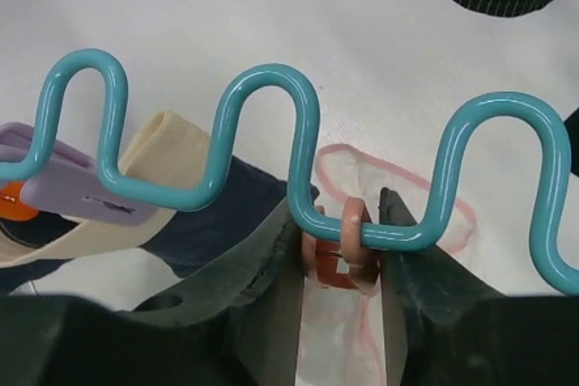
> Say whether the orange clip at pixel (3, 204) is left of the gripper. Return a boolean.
True
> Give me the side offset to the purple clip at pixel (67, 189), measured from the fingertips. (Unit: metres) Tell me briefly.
For the purple clip at pixel (67, 189): 0.096 metres left.
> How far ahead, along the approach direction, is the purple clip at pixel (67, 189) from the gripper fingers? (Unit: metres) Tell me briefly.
0.019 metres along the approach axis.
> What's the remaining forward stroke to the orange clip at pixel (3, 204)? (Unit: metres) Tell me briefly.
Around 0.026 metres to go.
